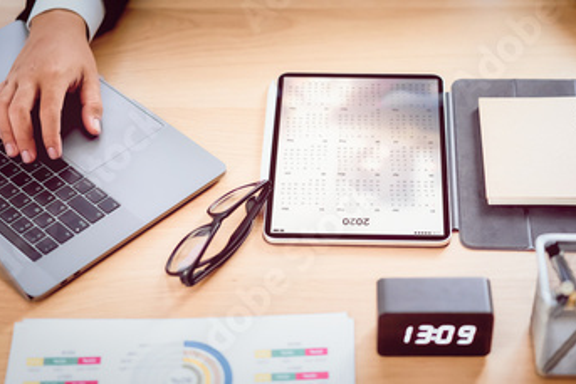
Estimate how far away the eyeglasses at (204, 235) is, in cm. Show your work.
Edge pixels: (268, 180), (181, 283)
True span ≈ 17.0 cm
Apparent span = √((268 - 181)² + (283 - 180)²) = 135 px
Focal length ≈ 670 px
Depth = focal length × true span / apparent span = 670 × 17.0 / 135 = 84.4 cm
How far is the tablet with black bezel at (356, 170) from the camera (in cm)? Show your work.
Edge pixels: (262, 160), (449, 160)
True span ≈ 23.3 cm
Apparent span = 449 - 262 = 187 px
Depth = focal length × true span / apparent span = 670 × 23.3 / 187 = 83.5 cm
